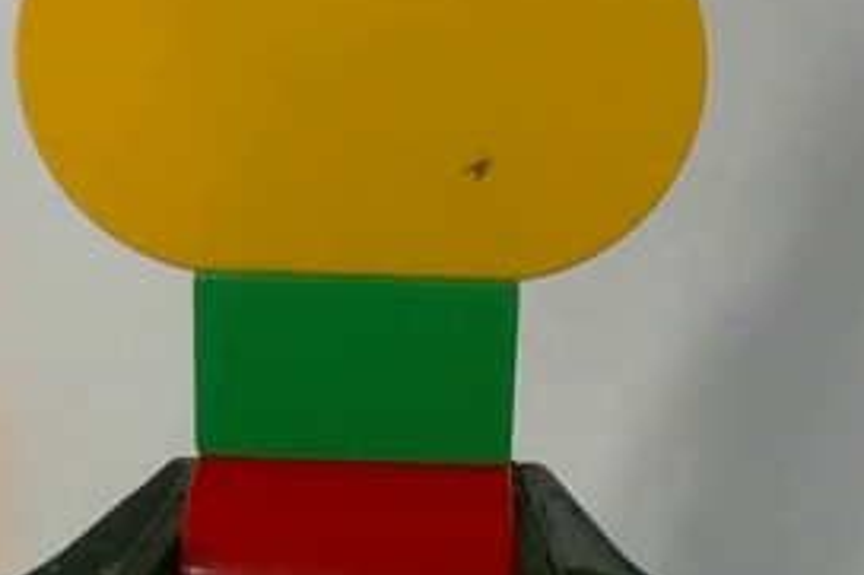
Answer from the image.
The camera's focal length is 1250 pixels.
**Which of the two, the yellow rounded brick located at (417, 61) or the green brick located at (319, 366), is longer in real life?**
the yellow rounded brick

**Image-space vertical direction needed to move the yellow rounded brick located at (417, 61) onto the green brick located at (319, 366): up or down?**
down

